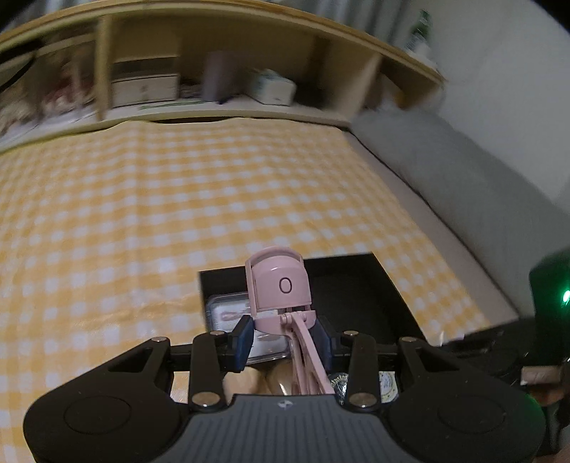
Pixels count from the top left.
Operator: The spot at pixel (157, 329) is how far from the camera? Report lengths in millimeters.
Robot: 246 millimeters
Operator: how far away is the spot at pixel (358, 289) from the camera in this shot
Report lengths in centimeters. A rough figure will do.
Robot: 29 centimeters
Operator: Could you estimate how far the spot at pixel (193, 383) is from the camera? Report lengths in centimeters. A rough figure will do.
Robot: 7 centimeters
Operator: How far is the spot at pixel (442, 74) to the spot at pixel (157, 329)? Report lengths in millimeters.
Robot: 1136 millimeters
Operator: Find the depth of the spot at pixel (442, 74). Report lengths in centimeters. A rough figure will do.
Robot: 68 centimeters
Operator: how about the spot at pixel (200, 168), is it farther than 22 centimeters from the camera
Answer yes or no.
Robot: Yes
